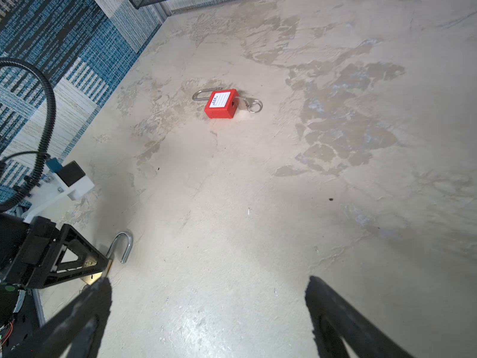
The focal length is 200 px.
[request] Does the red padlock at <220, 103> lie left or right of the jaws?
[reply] right
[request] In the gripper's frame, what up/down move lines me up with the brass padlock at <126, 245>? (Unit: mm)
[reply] 142 mm down
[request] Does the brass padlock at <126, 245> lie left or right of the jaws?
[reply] left
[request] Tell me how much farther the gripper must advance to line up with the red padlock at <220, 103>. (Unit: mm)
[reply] 261 mm
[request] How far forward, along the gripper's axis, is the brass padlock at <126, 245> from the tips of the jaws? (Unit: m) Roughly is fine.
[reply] 0.17 m
